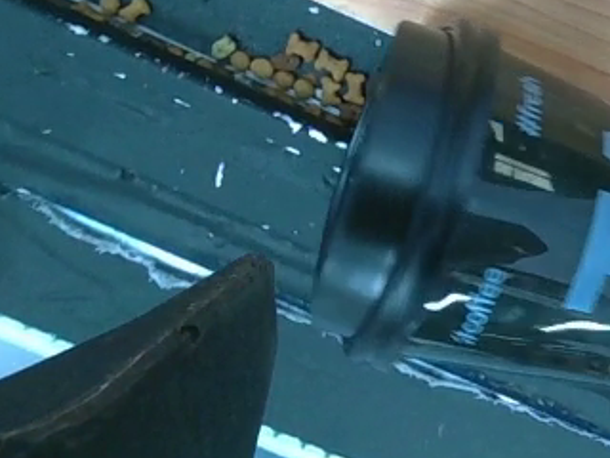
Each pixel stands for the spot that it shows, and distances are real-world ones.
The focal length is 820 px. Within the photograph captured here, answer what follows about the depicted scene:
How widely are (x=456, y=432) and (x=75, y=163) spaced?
0.512 ft

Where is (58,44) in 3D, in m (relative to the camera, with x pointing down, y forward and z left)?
(-0.057, 0.268, 0.074)

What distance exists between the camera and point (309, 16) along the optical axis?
0.256 m

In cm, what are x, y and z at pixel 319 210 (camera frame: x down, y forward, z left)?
(-0.6, 26.6, -0.6)

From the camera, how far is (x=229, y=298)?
129 mm

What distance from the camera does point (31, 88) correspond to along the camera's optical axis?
277mm

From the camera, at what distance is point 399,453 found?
29.9cm

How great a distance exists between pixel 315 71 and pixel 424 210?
0.375 feet

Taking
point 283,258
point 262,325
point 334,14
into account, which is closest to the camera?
point 262,325

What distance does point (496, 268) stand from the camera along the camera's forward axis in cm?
16.5

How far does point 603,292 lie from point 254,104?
5.12 inches

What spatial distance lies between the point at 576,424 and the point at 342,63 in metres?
0.143

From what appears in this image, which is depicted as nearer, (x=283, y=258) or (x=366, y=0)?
(x=366, y=0)

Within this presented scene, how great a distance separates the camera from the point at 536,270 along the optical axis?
0.165m

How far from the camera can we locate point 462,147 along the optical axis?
0.161m

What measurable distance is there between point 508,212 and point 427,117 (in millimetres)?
25

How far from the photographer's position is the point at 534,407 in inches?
10.70

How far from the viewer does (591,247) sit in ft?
0.538

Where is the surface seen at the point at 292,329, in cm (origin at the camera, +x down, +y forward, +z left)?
(3.4, 28.7, 0.3)

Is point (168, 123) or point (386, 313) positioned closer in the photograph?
point (386, 313)

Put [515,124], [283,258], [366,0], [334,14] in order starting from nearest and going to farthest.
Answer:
1. [515,124]
2. [366,0]
3. [334,14]
4. [283,258]

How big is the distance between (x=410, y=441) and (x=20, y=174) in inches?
6.29

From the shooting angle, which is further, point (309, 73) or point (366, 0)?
point (309, 73)
